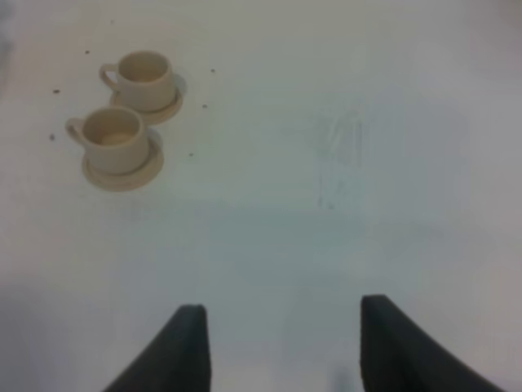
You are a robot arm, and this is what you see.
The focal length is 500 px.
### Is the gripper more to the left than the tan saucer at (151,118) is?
no

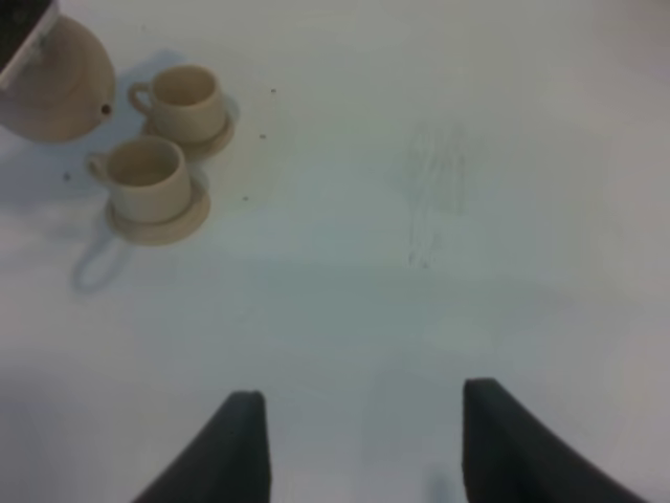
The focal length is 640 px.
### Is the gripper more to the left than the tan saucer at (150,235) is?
no

